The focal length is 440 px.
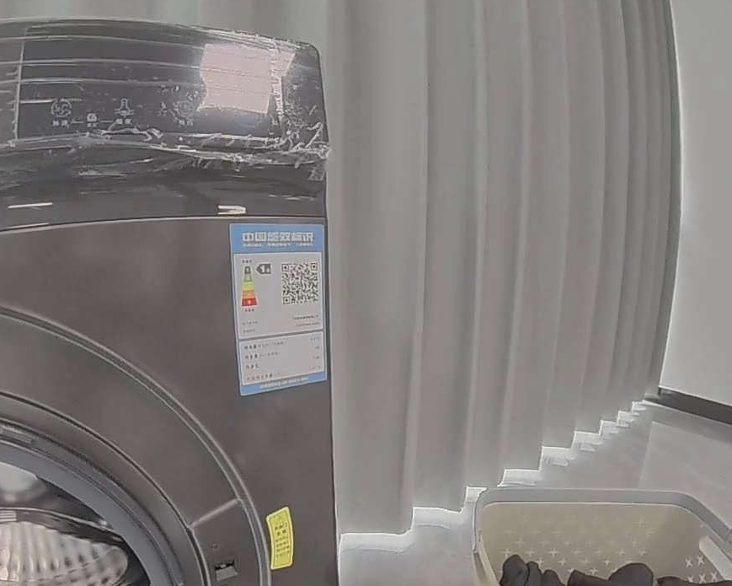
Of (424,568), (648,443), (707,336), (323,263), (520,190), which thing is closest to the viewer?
(323,263)

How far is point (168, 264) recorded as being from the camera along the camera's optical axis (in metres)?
0.246

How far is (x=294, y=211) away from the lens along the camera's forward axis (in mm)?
290

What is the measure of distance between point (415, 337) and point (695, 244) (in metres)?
1.858

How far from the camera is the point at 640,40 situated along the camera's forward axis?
5.184 feet

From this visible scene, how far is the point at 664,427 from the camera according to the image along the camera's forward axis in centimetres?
171.7

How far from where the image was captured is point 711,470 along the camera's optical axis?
127.4cm

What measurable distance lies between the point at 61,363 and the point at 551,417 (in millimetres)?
1518

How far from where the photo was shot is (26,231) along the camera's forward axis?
201mm

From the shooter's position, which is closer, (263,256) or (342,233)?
(263,256)

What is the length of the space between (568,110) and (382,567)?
52.74 inches

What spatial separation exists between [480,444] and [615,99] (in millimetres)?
1323

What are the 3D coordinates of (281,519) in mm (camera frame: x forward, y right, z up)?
(296, -65, -168)

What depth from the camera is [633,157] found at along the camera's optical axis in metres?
1.597

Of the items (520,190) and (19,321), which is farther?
(520,190)

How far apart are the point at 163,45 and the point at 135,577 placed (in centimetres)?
61.5

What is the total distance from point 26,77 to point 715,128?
8.403 feet

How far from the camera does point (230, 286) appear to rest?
26.8cm

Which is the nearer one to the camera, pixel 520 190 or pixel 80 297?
pixel 80 297

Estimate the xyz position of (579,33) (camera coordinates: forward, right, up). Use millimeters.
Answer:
(1313, 689, 889)

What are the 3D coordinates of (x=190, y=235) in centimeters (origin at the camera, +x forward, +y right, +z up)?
(25.2, -10.2, 3.6)

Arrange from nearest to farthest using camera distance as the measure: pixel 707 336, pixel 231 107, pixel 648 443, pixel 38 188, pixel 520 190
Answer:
pixel 38 188 < pixel 231 107 < pixel 520 190 < pixel 648 443 < pixel 707 336

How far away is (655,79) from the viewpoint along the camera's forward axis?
1695 mm
